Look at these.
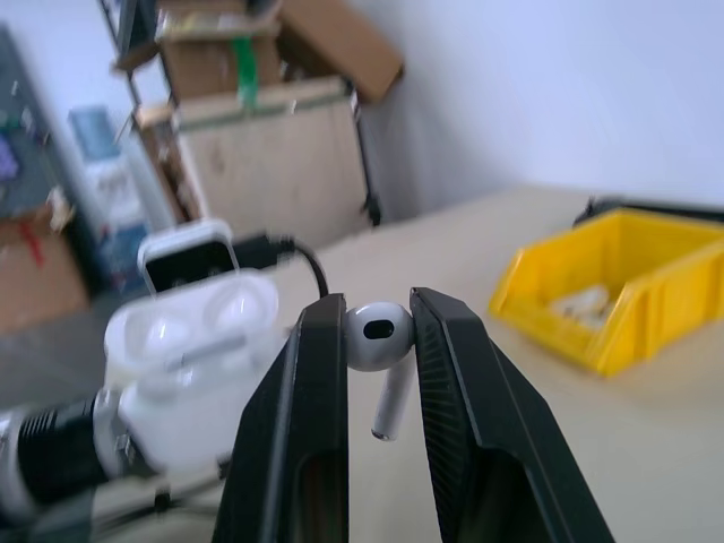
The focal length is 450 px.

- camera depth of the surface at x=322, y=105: 42 in.
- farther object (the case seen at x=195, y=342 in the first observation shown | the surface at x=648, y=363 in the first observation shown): The surface at x=648, y=363 in the first observation shown.
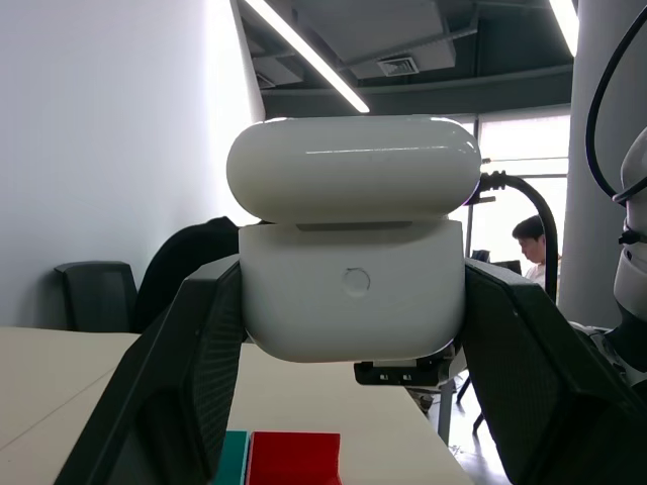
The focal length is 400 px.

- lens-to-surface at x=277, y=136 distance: 3 in.
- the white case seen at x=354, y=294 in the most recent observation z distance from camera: 3 in.
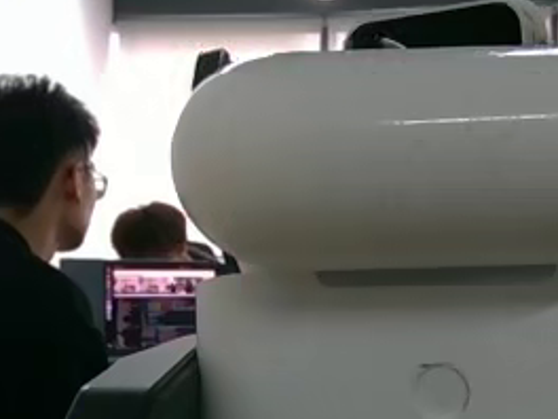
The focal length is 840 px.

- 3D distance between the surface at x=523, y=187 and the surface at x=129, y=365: 2 in.
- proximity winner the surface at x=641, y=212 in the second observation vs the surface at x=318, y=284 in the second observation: The surface at x=318, y=284 in the second observation.
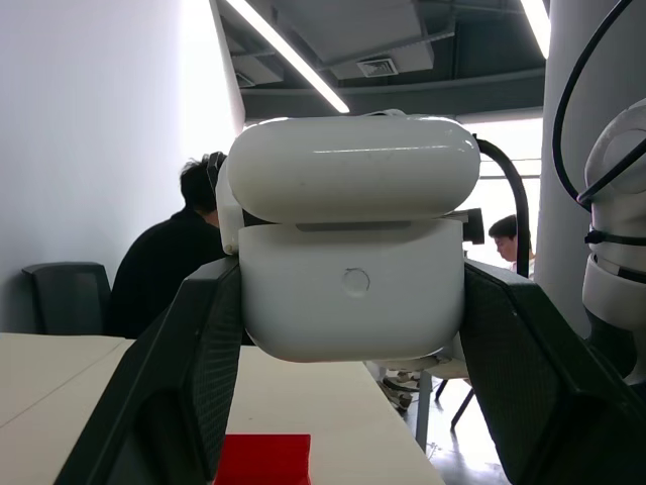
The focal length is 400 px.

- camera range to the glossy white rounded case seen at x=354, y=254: 3 in.
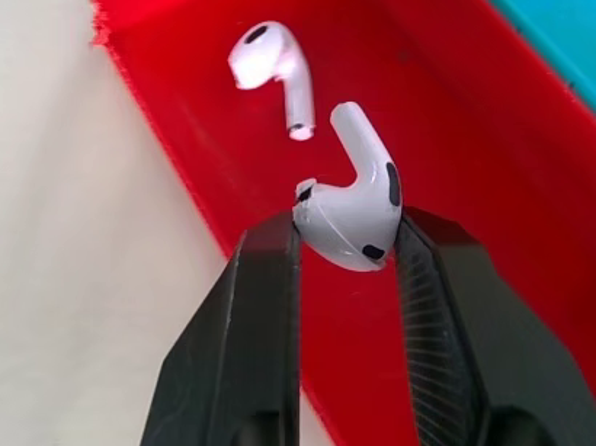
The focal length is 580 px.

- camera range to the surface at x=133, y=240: 9 in.
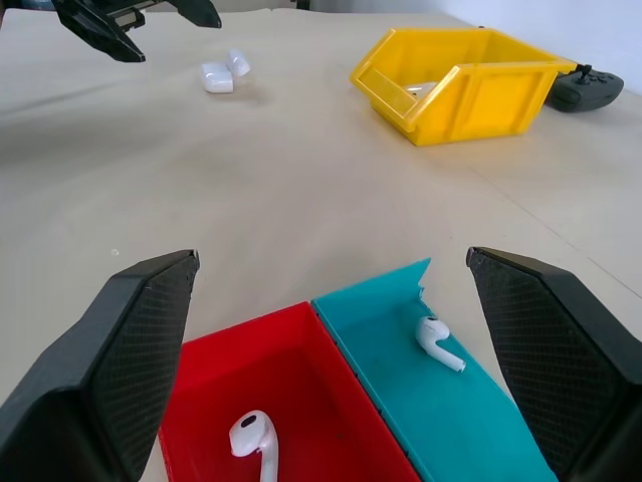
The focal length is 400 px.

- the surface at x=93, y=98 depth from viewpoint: 15 in.
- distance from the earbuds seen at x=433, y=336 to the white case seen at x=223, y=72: 14 in.
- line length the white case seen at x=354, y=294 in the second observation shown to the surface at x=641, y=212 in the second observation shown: 11 in.
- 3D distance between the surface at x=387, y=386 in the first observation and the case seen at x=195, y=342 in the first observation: 3 in.
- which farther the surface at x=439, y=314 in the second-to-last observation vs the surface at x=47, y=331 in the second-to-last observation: The surface at x=47, y=331 in the second-to-last observation.
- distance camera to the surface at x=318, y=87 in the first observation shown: 42 in.
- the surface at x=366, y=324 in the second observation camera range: 3 in.
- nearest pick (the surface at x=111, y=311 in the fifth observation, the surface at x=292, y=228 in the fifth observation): The surface at x=292, y=228 in the fifth observation.
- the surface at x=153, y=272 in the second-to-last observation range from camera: 9 in.
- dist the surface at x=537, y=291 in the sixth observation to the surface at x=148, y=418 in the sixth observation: 3 in.
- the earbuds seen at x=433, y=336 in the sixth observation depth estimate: 8 in.
